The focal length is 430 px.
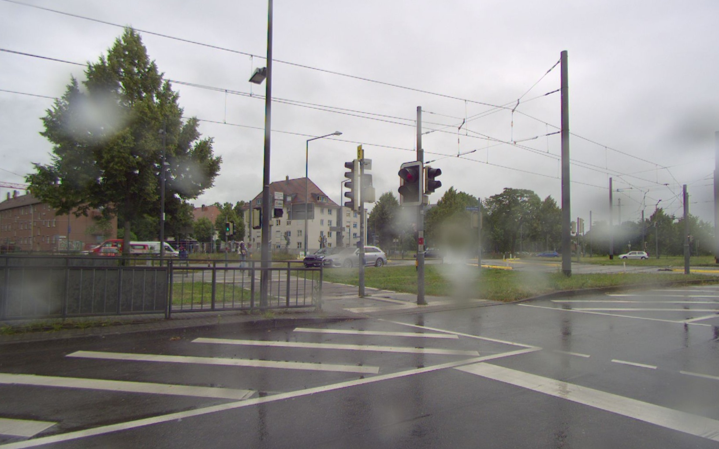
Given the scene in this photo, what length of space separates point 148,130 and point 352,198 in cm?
1904

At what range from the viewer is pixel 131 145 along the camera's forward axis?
2630 centimetres

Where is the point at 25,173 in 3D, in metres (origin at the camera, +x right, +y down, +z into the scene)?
(-19.52, -2.84, 24.98)

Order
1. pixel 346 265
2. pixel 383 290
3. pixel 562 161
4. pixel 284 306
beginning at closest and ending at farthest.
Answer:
1. pixel 284 306
2. pixel 383 290
3. pixel 562 161
4. pixel 346 265

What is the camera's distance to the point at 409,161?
10.1 m

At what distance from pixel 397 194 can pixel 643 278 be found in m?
9.72

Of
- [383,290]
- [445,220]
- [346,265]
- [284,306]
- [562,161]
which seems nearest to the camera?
[284,306]

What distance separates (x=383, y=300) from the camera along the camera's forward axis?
10232 millimetres

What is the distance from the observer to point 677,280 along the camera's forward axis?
14979 millimetres

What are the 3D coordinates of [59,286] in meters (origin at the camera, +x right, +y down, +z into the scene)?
(-4.37, 0.86, 6.19)

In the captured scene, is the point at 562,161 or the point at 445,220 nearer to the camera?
the point at 562,161

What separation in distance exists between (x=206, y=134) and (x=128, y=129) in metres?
5.54

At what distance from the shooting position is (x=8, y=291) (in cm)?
588

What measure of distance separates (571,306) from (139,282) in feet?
28.1

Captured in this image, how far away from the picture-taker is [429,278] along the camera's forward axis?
54.8 ft

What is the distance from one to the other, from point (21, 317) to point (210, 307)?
8.56ft

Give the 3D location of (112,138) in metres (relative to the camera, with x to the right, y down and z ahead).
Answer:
(-13.81, -4.63, 23.97)

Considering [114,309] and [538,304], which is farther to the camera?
[538,304]

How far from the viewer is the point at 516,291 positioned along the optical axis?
1095 cm

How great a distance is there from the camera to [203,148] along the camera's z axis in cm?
2984

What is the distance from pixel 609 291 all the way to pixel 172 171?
2951 centimetres

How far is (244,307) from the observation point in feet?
25.3

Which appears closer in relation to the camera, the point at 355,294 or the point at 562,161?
the point at 355,294
